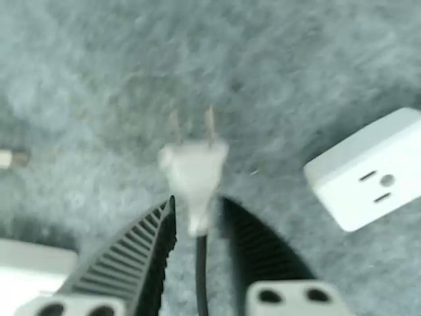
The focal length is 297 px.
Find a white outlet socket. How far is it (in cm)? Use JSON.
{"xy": [368, 172], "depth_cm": 11.3}
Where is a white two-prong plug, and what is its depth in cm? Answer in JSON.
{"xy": [193, 169], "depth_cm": 11.4}
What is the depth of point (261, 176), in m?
0.137
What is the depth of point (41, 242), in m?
0.148
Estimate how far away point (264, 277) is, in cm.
8.6
